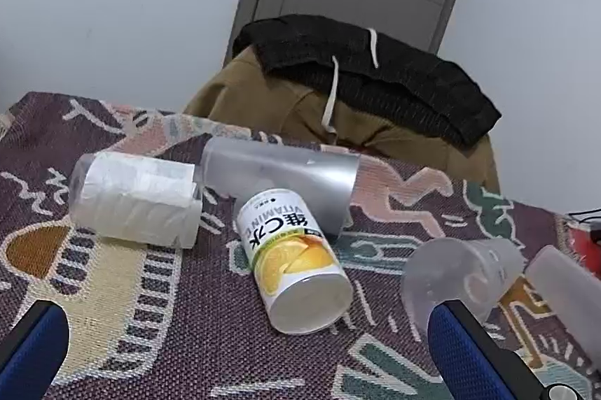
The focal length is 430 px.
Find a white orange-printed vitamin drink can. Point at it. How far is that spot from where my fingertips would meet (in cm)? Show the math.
Where the fingertips would meet: pixel (244, 288), depth ≈ 13.1 cm
White orange-printed vitamin drink can: pixel (293, 261), depth ≈ 28.8 cm
Forward = object depth − fingertip depth = 28.8 − 13.1 = 15.7 cm
Right of the fingertips ≈ 3.3 cm
Down from the fingertips ≈ 2.3 cm
Straight-line distance = √(forward² + right² + down²) = √(15.7² + 3.3² + 2.3²) = 16.2 cm
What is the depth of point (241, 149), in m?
0.426
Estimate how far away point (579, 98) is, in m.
0.927
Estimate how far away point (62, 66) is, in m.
1.650
